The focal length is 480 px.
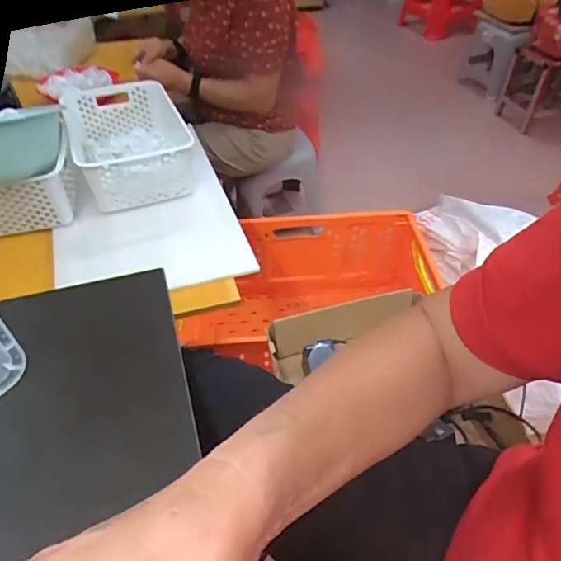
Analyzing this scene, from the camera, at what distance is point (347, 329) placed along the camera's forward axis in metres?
0.837

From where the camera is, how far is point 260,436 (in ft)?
0.656

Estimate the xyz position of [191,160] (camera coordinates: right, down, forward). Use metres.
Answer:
(-0.165, -0.223, 0.885)

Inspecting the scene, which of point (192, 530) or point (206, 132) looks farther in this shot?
point (206, 132)

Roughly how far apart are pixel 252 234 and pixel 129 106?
43.2 centimetres

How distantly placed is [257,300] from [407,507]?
103.4cm

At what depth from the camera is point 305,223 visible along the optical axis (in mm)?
1275

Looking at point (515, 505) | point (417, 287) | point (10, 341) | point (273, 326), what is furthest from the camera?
point (417, 287)

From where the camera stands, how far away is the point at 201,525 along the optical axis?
0.160 meters

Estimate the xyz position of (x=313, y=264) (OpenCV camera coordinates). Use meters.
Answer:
(0.096, -0.047, 1.408)

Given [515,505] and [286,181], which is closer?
[515,505]

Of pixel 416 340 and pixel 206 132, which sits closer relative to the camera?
pixel 416 340

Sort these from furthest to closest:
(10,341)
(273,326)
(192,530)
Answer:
(273,326), (10,341), (192,530)

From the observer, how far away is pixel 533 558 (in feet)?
0.866

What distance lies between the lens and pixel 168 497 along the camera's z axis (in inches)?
6.84

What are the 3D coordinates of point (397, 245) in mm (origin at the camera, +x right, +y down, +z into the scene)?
(327, -98, 1338)

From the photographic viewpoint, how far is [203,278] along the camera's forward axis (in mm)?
852

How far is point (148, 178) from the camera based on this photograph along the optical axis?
87.3 cm

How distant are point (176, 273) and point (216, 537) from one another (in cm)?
71.9

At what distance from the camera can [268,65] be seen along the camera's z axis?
43.27 inches

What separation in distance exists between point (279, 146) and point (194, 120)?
26.5cm

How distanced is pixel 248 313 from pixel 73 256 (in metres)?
0.638

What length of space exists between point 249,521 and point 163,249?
0.720 m
